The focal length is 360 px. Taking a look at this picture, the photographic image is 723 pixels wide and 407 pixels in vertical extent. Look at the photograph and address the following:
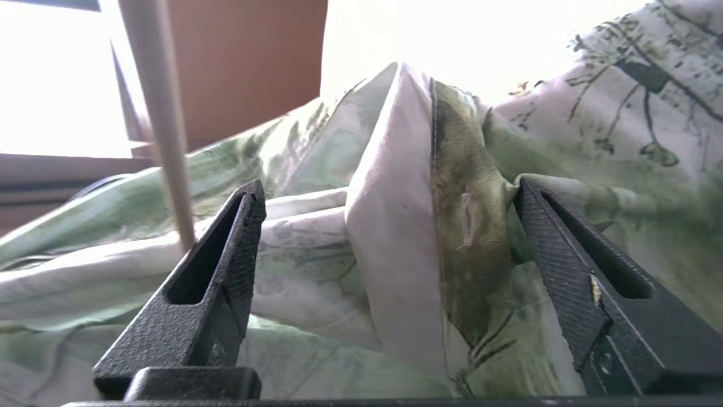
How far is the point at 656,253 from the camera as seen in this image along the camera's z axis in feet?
0.45

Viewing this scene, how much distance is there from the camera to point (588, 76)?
143mm

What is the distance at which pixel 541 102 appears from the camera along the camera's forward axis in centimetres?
14.7

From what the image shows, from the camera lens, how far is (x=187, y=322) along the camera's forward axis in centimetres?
7.4

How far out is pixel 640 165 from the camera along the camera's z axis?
0.451ft

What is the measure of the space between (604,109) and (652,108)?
0.02m

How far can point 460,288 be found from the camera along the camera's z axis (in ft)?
0.43

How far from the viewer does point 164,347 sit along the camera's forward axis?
69 millimetres

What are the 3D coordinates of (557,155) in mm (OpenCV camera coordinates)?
(80, -20, 149)

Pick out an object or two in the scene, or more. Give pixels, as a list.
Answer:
- shirt (429, 237)
- hanger wire (164, 124)

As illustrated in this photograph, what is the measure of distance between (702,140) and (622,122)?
27 mm

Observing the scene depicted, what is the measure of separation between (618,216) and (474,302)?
6.5 cm

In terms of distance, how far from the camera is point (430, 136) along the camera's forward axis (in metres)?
0.14

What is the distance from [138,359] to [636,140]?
0.17m

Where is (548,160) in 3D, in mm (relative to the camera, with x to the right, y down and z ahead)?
(77, -19, 150)
